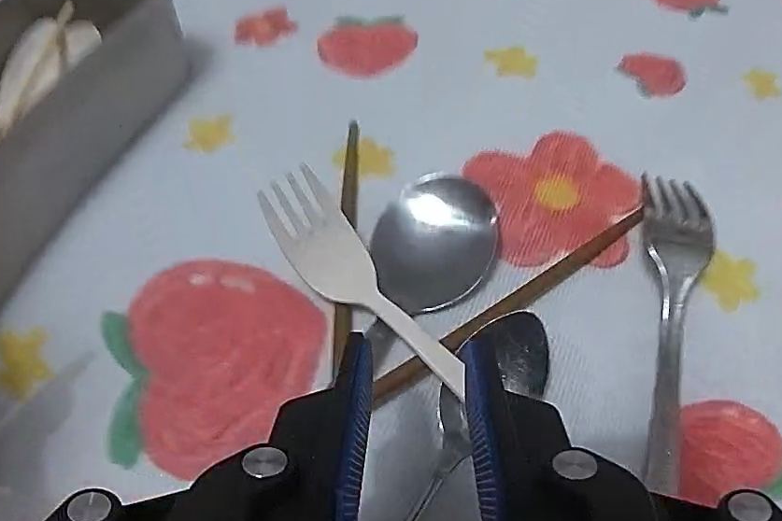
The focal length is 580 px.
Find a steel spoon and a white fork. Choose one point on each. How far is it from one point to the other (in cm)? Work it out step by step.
Steel spoon: pixel (436, 237), depth ≈ 19.4 cm
White fork: pixel (329, 256), depth ≈ 19.6 cm
Offset in the image plane ≈ 3.7 cm
Depth offset = 19.6 - 19.4 = 0.2 cm
Straight-line distance = √(offset in the image plane² + depth offset²) = √(3.7² + 0.2²) = 3.7 cm
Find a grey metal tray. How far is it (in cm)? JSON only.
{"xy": [67, 106], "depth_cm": 19.6}
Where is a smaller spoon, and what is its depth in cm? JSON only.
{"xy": [520, 344], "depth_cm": 16.5}
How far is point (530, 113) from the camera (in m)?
0.246
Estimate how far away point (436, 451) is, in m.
0.158
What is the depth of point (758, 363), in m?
0.170
